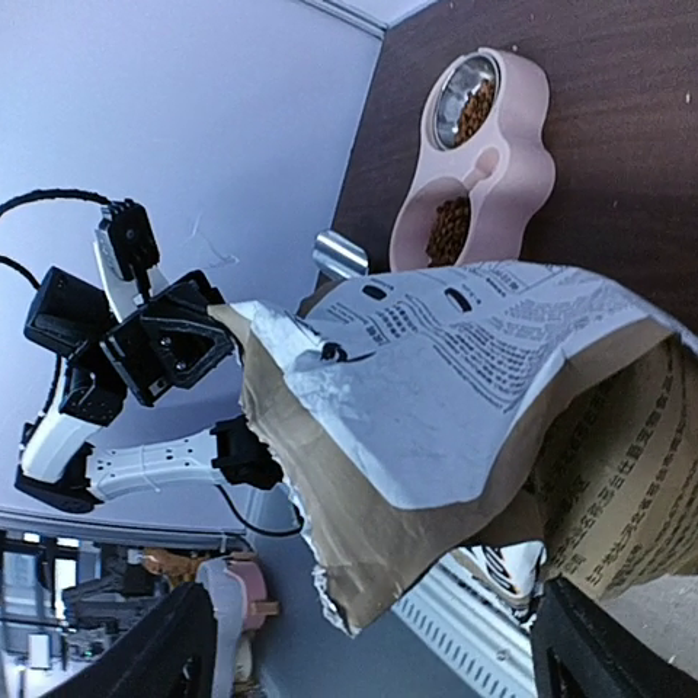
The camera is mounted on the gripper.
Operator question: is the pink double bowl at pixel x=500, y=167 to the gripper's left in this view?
No.
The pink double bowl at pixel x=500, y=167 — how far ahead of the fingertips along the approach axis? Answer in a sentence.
I'd say 14.9 inches.
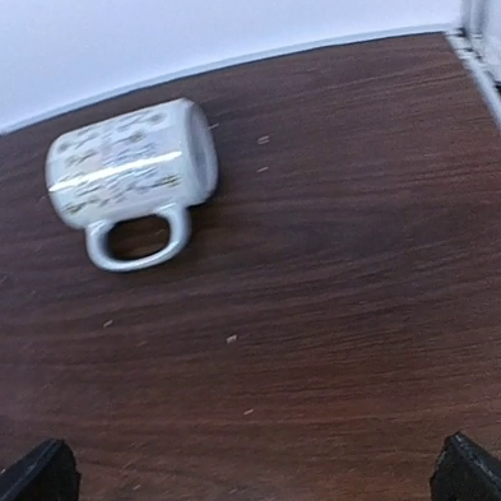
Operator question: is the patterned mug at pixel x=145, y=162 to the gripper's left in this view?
Yes.
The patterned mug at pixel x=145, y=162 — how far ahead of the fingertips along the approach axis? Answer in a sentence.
I'd say 9.4 inches.
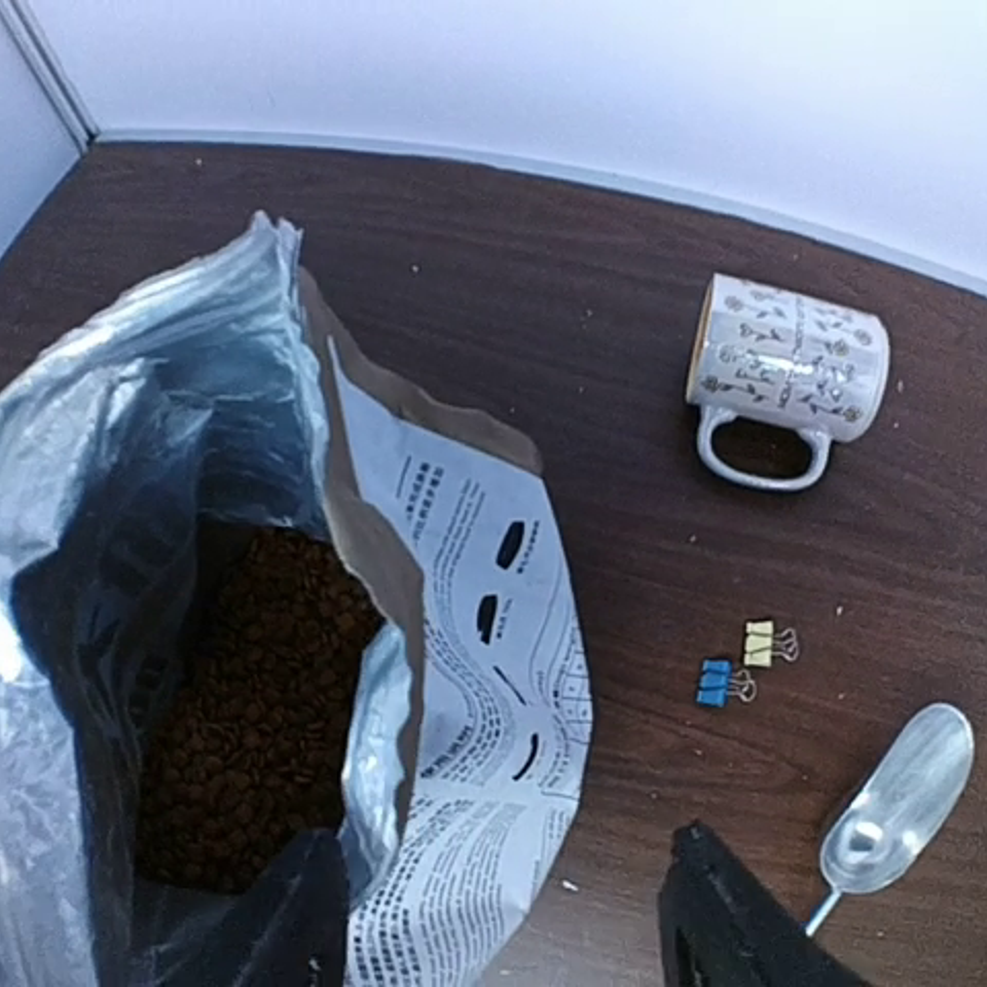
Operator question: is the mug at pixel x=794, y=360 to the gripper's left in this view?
No.
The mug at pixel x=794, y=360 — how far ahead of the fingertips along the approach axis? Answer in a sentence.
I'd say 12.6 inches.
